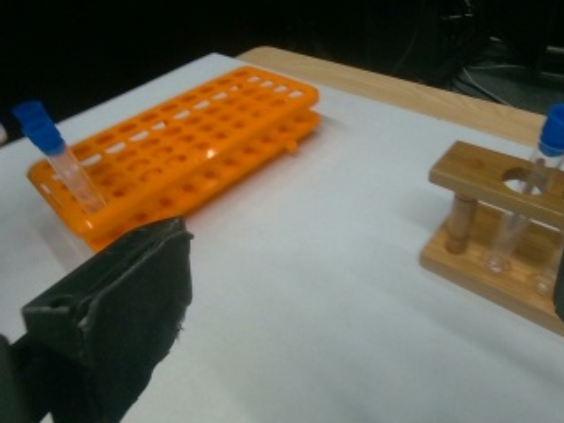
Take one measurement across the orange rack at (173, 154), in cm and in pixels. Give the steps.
Actual span ~ 24.0 cm
Edge pixels: (56, 213), (317, 91)
Span in the image = sqrt((317 - 56)**2 + (213 - 91)**2) = 288 px
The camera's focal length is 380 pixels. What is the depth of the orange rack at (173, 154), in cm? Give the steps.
Distance = focal length * actual span / span in the image = 380 * 24.0 / 288 = 31.7 cm
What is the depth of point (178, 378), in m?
0.23
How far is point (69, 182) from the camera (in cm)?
25.2
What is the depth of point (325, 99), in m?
0.46
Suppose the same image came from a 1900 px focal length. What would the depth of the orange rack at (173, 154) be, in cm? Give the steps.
Distance = focal length * actual span / span in the image = 1900 * 24.0 / 288 = 158.3 cm
